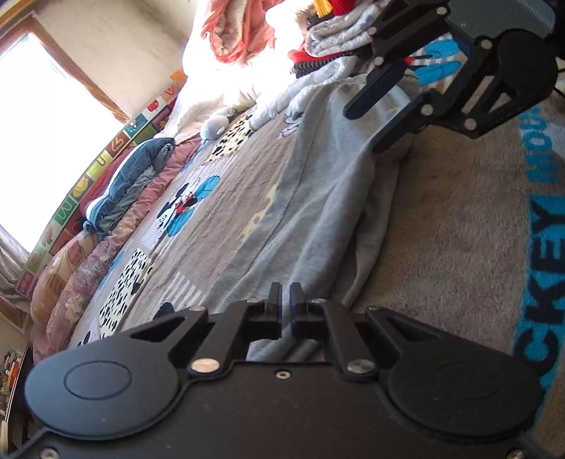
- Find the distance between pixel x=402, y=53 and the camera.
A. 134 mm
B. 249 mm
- A.
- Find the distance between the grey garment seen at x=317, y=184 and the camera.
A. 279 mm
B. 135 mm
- A.
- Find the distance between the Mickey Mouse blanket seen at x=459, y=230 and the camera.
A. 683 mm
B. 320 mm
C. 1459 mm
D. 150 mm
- D.
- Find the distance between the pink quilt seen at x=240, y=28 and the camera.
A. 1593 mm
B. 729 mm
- B.
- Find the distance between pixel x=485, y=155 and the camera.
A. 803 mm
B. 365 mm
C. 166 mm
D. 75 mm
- C.
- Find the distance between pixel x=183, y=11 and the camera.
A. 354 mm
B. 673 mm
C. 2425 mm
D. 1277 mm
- D.
